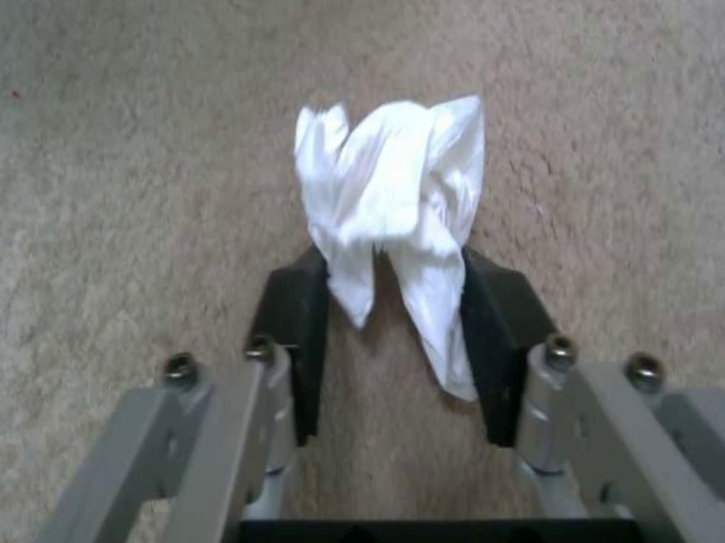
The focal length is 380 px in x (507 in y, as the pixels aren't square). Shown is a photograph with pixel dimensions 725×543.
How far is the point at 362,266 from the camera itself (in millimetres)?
116

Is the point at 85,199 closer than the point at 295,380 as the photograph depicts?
No

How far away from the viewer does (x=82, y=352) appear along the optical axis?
0.12m

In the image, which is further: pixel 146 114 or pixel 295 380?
pixel 146 114

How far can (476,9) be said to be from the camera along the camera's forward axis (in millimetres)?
160

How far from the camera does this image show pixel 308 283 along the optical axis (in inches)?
3.94

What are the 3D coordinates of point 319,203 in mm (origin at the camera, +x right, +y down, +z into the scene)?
(-14, -16, 120)

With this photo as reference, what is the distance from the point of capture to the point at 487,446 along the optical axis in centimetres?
11.8

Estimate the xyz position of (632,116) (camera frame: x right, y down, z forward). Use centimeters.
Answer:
(10.6, -4.6, 15.0)

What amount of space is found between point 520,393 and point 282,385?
54 millimetres

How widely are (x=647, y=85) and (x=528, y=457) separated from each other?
0.449 ft

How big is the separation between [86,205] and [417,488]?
130 mm

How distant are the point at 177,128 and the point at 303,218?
54 mm

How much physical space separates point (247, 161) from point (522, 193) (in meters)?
0.10

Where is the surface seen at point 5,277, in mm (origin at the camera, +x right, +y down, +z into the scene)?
(-115, 1, 120)

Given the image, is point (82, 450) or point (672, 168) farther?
point (672, 168)

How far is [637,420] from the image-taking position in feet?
0.21

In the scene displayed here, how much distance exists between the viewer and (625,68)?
15.6cm

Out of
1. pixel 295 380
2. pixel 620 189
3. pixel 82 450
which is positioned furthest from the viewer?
pixel 620 189

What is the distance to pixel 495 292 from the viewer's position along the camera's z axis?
3.88 inches

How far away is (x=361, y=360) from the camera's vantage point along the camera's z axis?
123 mm

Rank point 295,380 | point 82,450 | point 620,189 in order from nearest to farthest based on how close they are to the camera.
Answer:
point 295,380 < point 82,450 < point 620,189

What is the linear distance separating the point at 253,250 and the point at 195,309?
0.91 inches
